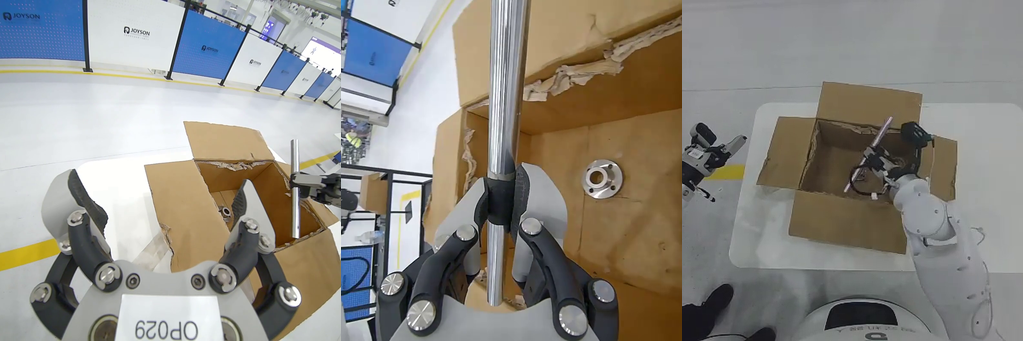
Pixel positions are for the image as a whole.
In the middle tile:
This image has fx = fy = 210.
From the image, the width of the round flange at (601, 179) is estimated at 2 inches.
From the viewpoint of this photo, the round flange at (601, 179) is 11 inches away.
